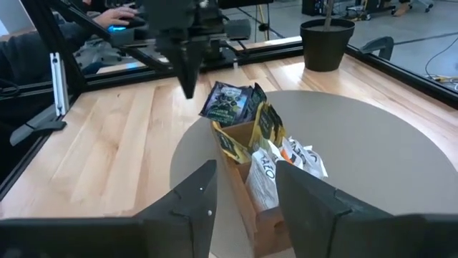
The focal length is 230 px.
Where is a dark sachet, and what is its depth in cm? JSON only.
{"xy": [226, 103], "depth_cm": 33.6}
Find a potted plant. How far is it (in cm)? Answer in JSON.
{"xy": [326, 33], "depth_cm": 49.8}
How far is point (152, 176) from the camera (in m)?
0.34
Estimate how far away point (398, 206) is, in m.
0.26
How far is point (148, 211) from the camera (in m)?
0.06
